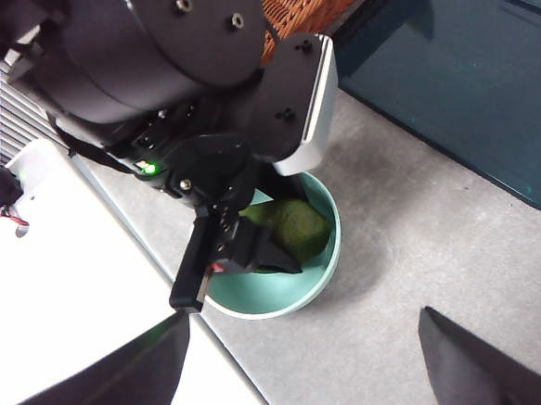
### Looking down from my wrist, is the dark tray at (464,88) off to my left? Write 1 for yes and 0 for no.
0

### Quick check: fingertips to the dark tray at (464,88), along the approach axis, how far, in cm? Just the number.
27.1

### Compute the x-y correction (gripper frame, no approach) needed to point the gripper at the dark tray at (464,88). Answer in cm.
13.6 right, 4.8 up

